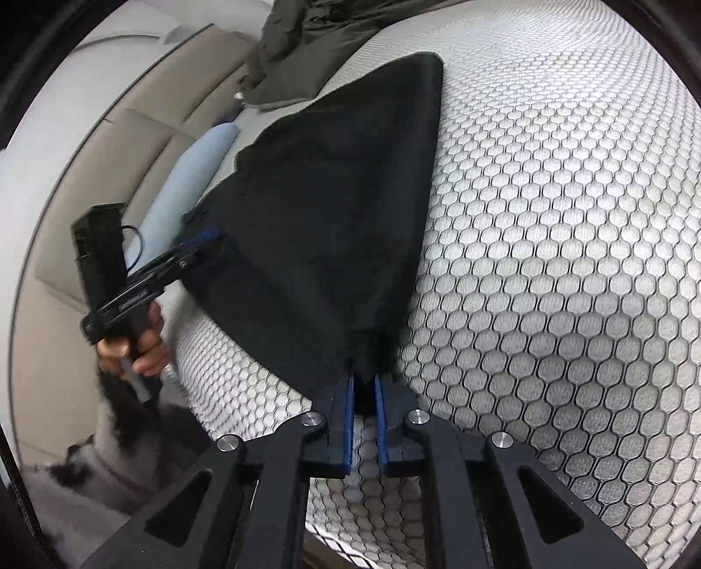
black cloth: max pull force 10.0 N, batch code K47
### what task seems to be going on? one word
Folding

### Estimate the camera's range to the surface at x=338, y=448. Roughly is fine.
7 cm.

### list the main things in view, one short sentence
A black cloth item, a dark garment, a light blue pillow, a padded headboard, and a hand holding a second gripper are in view.

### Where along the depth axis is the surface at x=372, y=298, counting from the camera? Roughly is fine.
14 cm.

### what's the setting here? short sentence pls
It looks like a bed with a silvery honeycomb-patterned cover.

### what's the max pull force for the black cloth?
The max pull force for the black cloth is 10.0 N.

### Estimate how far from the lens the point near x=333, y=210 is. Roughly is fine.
18 cm.

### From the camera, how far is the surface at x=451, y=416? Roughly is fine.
10 cm.

